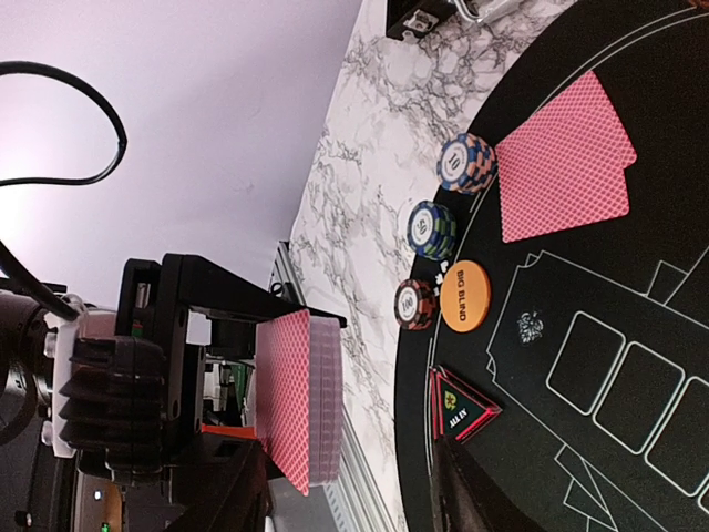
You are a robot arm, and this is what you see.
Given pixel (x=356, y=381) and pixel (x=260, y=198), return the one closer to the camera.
Pixel (x=356, y=381).

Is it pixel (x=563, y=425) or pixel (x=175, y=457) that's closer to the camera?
Pixel (x=175, y=457).

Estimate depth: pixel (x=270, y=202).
70.3 cm.

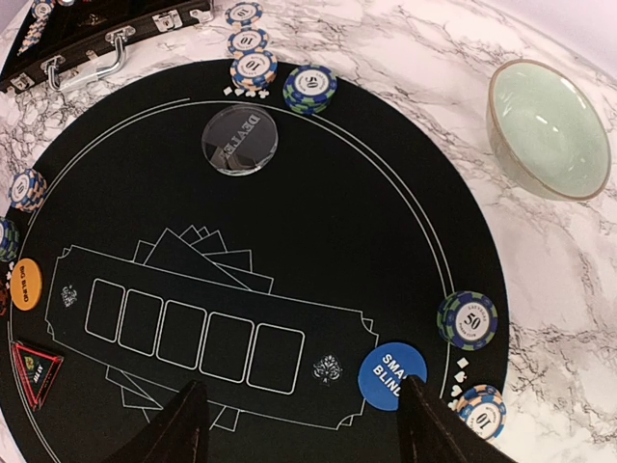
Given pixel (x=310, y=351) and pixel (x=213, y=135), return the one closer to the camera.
Pixel (x=310, y=351).

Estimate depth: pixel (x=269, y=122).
25.2 cm.

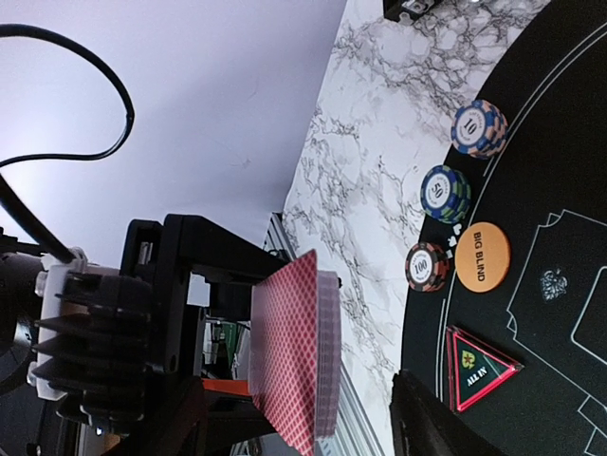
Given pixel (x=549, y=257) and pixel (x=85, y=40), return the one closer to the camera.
Pixel (x=549, y=257).

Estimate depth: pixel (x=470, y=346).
19.6 cm.

